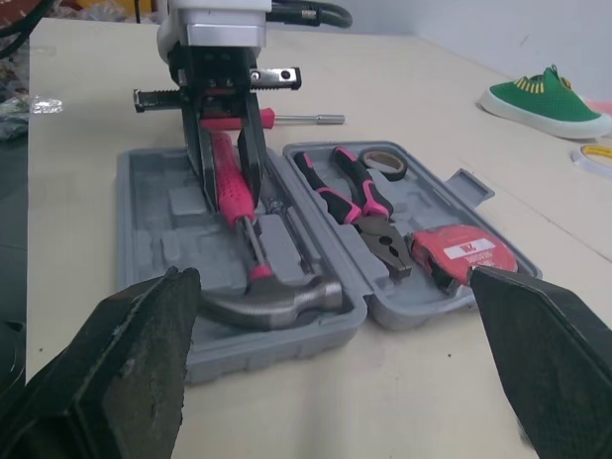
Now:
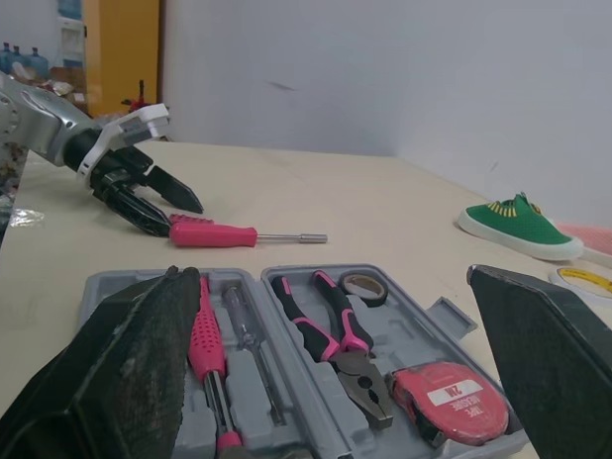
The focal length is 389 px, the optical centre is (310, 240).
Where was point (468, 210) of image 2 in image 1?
[493, 88]
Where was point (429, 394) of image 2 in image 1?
[445, 250]
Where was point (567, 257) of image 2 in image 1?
[593, 135]
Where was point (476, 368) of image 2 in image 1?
[490, 230]
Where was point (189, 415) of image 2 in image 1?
[229, 266]
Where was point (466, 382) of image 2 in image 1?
[481, 241]
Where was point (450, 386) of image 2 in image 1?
[465, 244]
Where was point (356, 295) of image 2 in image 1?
[376, 169]
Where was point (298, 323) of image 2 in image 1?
[321, 192]
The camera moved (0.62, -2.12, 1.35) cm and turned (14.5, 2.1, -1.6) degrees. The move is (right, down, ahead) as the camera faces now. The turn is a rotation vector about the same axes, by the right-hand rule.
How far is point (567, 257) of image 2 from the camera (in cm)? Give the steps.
In image 1: (593, 135)
Lens distortion: too large to triangulate
Depth ≈ 54.9 cm
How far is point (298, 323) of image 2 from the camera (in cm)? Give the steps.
In image 1: (321, 192)
Lens distortion: small
With the camera's turn undone = (321, 192) rotated by (-14.5, -2.1, 1.6) degrees = (307, 291)
Parallax in y = 291 − 323 = -32 px
Pixels from centre = 291 − 240 = 51 px
Depth = (focal length × move down − pixels from centre × move ahead) ÷ parallax = (389 × (-2.12) − 51 × 1.35) ÷ (-32) = (-824.68 − 68.85) ÷ (-32) = -893.53 ÷ (-32) = 27.9 cm
